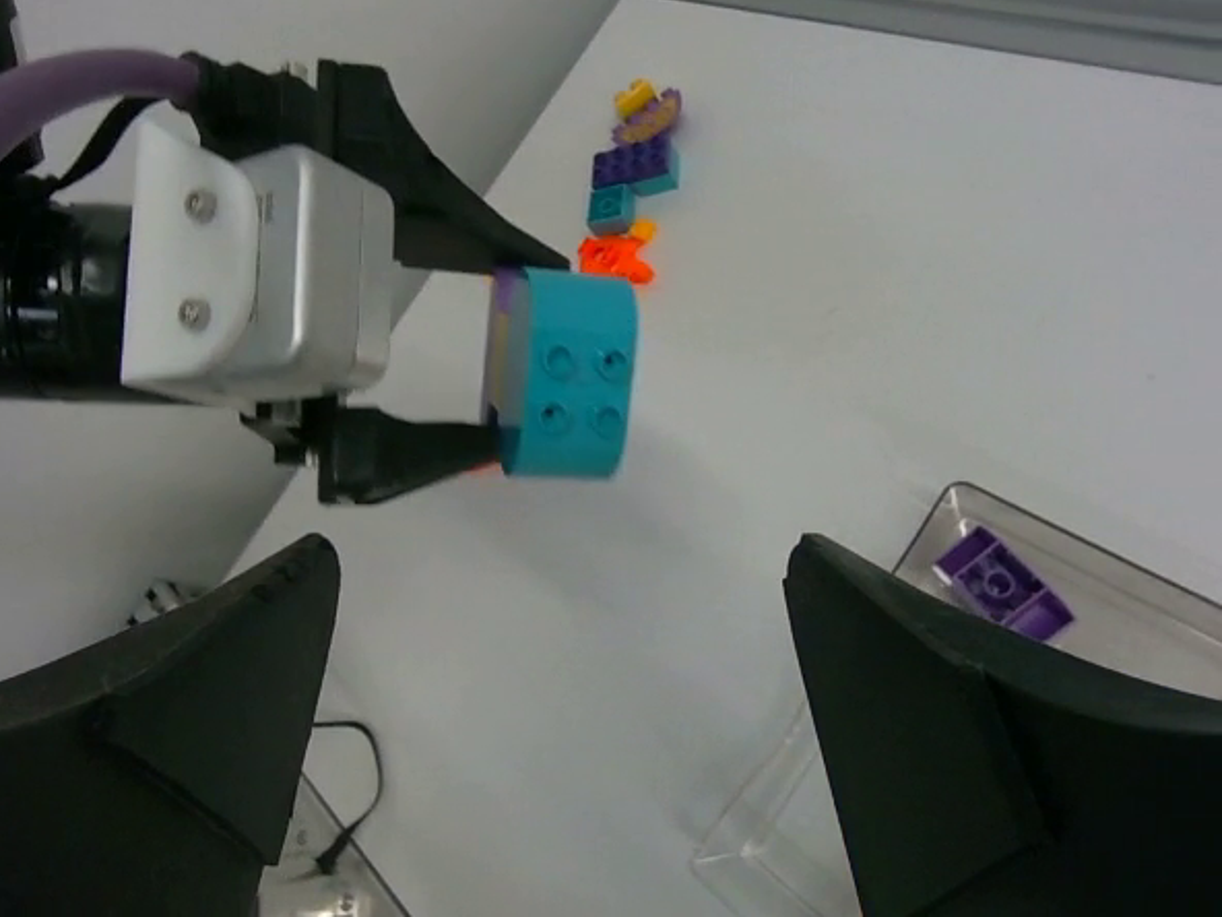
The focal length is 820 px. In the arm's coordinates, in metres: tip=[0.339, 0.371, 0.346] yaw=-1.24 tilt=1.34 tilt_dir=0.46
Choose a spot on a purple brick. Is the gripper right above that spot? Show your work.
Purple brick: pixel (995, 585)
Going straight down, the gripper lands at: (879, 732)
Offset right in the image ≈ 0.071 m
Offset up in the image ≈ 0.063 m
Image right, in the arm's axes = (cos(yaw), sin(yaw)) = (cos(-1.24), sin(-1.24)) = (0.325, -0.946)
Image up, in the arm's axes = (-sin(yaw), cos(yaw)) = (0.946, 0.325)
Move = offset right * image right + offset up * image up = 0.071 * (0.325, -0.946) + 0.063 * (0.946, 0.325) = (0.083, -0.047) m
New position = tip + move = (0.339, 0.371) + (0.083, -0.047) = (0.422, 0.324) m
Length of the move = sqrt(0.083^2 + (-0.047)^2) = 0.095 m
Lined up (within 0.02 m)? 0.095 >= 0.02, so no
